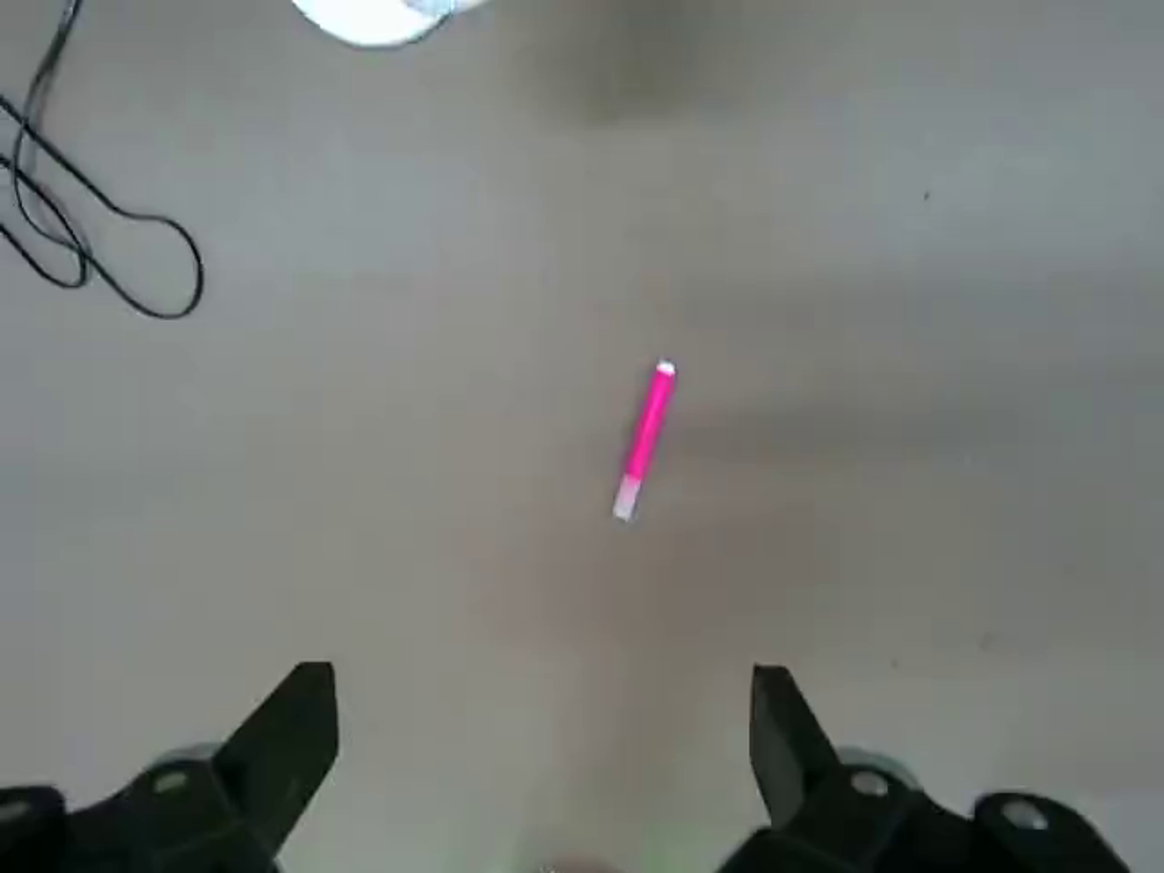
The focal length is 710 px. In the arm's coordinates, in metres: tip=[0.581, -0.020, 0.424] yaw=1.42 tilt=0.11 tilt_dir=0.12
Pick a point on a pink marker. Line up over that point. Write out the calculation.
Pink marker: pixel (644, 442)
Spot straight below the gripper: (567, 387)
Offset right in the picture ≈ 0.062 m
Offset up in the picture ≈ -0.044 m
Picture right, in the arm's axes = (cos(yaw), sin(yaw)) = (cos(1.42), sin(1.42)) = (0.150, 0.989)
Picture up, in the arm's axes = (-sin(yaw), cos(yaw)) = (-0.989, 0.150)
Move = offset right × picture right + offset up × picture up = 0.062 × (0.150, 0.989) + (-0.044) × (-0.989, 0.150) = (0.053, 0.055) m
Target = tip + move = (0.581, -0.020) + (0.053, 0.055) = (0.634, 0.035) m
Distance to move = √(0.053² + 0.055²) = 0.076 m
Already lined up (within 0.02 m)? 0.076 ≥ 0.02, so no
